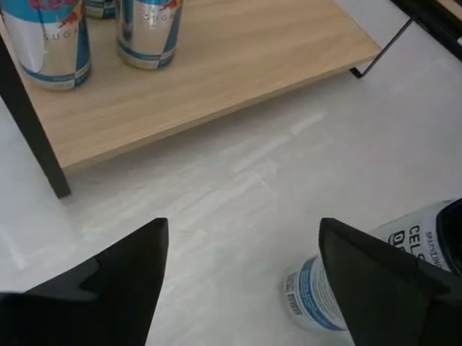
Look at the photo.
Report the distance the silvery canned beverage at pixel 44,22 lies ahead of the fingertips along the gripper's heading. 11.0 cm more.
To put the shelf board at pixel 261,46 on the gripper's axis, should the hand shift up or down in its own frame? It's up in the gripper's frame.
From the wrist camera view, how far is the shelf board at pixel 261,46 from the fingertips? The shelf board at pixel 261,46 is 27.2 cm away.
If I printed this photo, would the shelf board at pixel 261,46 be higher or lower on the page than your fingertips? The shelf board at pixel 261,46 is higher in the photo.
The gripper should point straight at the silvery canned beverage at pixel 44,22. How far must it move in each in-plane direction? Go 11.2 cm left and 7.9 cm up.
